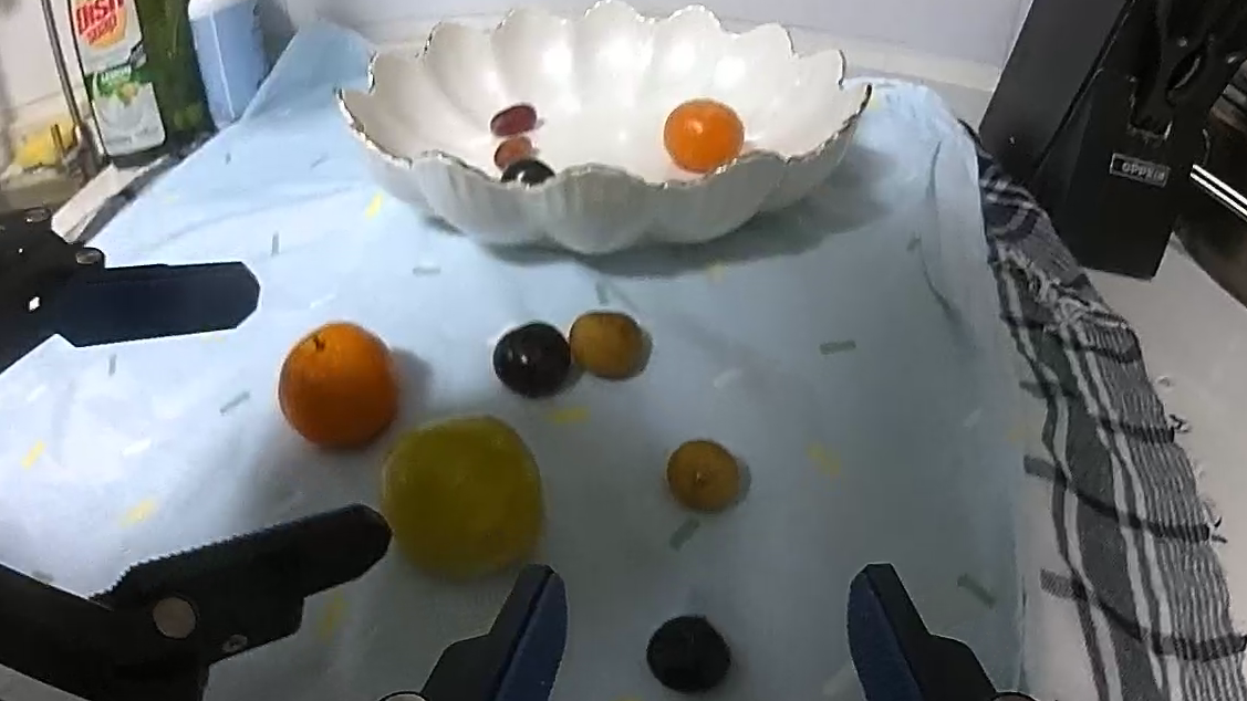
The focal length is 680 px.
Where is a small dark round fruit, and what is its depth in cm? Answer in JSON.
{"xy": [533, 359], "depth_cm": 23.5}
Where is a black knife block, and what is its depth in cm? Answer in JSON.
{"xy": [1057, 125], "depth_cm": 33.1}
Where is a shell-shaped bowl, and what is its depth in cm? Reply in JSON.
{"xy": [601, 75], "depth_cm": 42.5}
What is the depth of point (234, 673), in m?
0.15
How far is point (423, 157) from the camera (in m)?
0.23
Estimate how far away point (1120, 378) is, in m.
0.28
